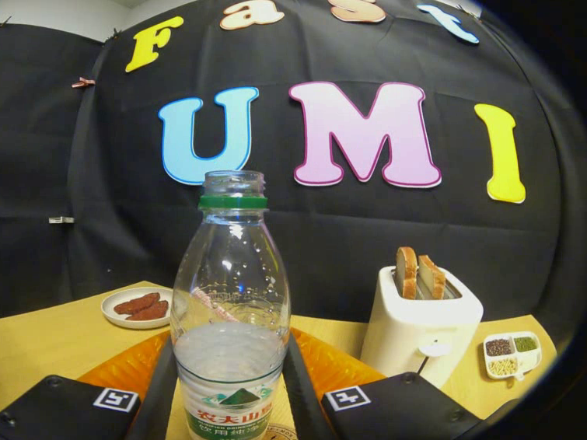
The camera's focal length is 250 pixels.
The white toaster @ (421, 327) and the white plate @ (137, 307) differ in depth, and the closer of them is the white toaster.
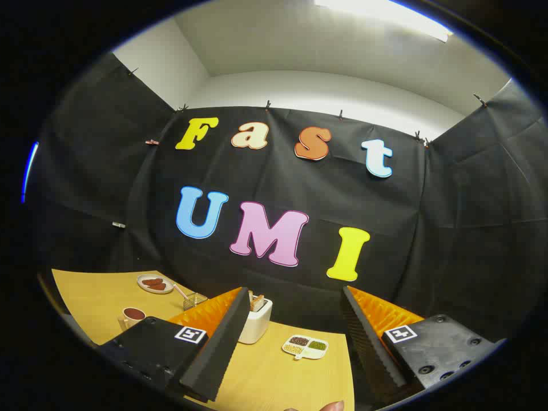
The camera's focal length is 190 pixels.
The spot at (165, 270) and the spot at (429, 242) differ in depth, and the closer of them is the spot at (429, 242).
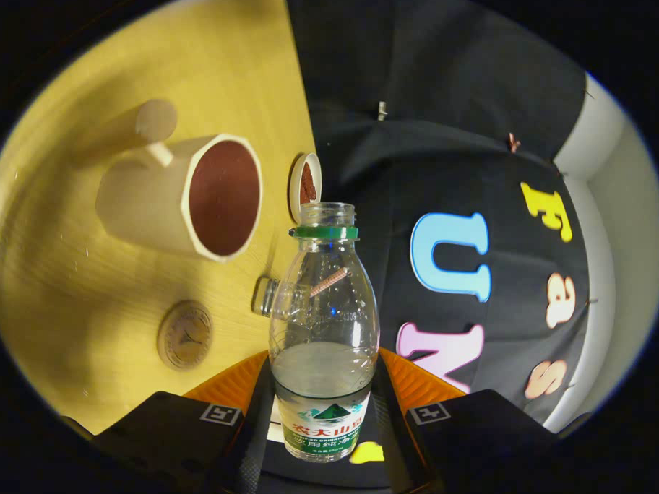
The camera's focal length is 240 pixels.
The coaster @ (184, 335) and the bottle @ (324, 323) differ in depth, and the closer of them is the bottle.
